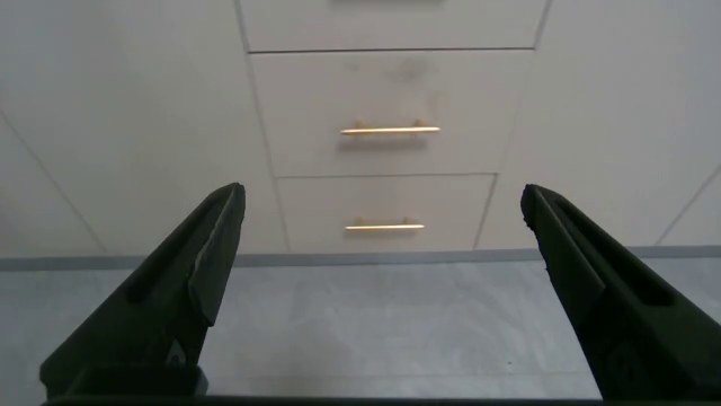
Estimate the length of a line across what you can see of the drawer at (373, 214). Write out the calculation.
Real size ≈ 40.3 cm
Endpoints: (285, 216), (481, 212)
Size in the image = sqrt((481 - 285)^2 + (216 - 212)^2) = 196 px
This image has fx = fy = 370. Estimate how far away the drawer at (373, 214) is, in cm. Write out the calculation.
Depth = focal length * real size / size in the image = 370 * 40.3 / 196 = 76.1 cm
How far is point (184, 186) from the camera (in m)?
0.69
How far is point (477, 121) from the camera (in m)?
0.61
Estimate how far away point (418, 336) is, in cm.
73.5
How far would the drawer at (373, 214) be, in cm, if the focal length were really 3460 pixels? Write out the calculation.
Depth = focal length * real size / size in the image = 3460 * 40.3 / 196 = 711.4 cm
